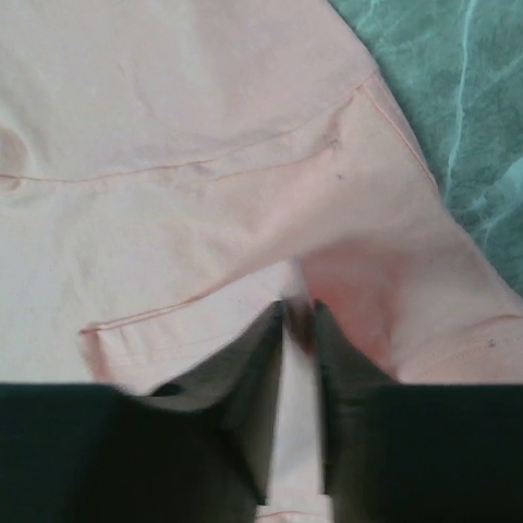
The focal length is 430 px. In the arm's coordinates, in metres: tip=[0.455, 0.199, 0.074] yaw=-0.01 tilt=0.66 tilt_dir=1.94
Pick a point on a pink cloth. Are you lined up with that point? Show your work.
Pink cloth: pixel (196, 162)
Where the gripper would land, going straight down: (333, 270)
Offset right in the image ≈ -0.067 m
Offset up in the image ≈ 0.048 m
Image right, in the arm's axes = (cos(yaw), sin(yaw)) = (cos(-0.01), sin(-0.01)) = (1.000, -0.010)
Image up, in the arm's axes = (-sin(yaw), cos(yaw)) = (0.010, 1.000)
Move = offset right × image right + offset up × image up = -0.067 × (1.000, -0.010) + 0.048 × (0.010, 1.000) = (-0.067, 0.049) m
Target = tip + move = (0.455, 0.199) + (-0.067, 0.049) = (0.388, 0.248) m
Distance to move = √((-0.067)² + 0.049²) = 0.083 m
Lined up (within 0.02 m)? 0.083 ≥ 0.02, so no
